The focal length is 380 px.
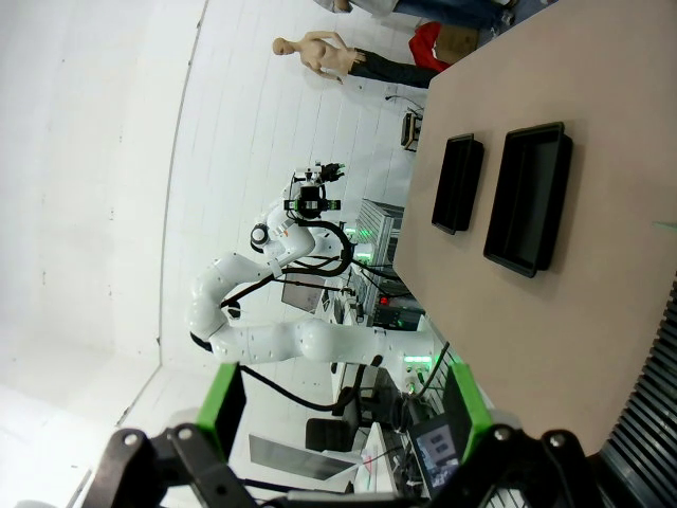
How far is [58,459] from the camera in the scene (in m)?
2.301

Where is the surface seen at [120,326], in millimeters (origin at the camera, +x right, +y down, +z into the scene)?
(-2596, 737, 3931)

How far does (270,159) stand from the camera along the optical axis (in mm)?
3567

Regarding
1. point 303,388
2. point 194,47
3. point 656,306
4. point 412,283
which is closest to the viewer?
point 656,306

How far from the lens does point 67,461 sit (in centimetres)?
232.5

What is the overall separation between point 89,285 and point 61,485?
94.35 inches

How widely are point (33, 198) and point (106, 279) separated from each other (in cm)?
144.0

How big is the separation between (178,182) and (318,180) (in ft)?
9.901

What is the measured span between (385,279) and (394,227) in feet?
1.038

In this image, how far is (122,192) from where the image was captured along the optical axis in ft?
11.580

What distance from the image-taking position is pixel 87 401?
313.6 cm

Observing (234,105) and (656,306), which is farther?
(234,105)

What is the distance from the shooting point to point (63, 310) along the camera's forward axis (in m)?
3.832

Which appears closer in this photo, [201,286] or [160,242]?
[201,286]

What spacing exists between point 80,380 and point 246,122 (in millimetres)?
3341

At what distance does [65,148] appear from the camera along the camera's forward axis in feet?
10.946

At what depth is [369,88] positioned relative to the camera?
341.7 centimetres

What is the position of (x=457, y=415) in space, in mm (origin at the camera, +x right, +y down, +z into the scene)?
(39, 49, 113)

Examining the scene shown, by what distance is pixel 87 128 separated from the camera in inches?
130.14

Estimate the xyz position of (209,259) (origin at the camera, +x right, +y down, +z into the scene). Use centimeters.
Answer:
(-135.1, -4.7, 380.9)

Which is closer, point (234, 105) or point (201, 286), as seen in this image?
point (201, 286)

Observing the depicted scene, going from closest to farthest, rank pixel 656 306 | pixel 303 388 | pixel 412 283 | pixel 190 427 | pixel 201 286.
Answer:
pixel 190 427 < pixel 656 306 < pixel 412 283 < pixel 201 286 < pixel 303 388

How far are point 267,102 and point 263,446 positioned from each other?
3.193m
